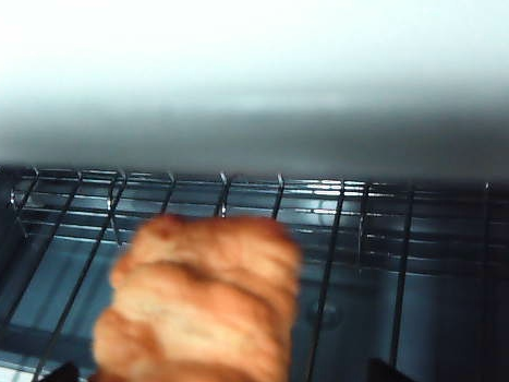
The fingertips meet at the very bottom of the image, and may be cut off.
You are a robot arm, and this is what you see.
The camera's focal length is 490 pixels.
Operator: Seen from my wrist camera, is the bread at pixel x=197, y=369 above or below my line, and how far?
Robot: About 0.007 metres up.
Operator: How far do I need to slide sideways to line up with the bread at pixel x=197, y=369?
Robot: 0.007 metres left, more or less.
